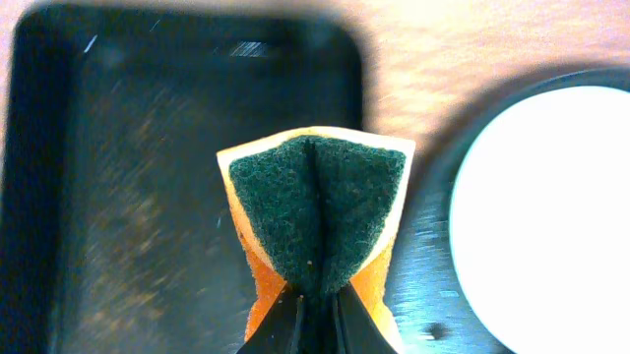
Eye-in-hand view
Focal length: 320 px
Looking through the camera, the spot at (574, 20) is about 0.246m away.
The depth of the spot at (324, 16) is 0.222m.
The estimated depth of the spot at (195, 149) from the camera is 0.201m.
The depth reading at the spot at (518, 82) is 0.236m.
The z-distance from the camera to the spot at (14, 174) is 0.159m.
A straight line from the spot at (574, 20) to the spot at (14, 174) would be 0.382m long.
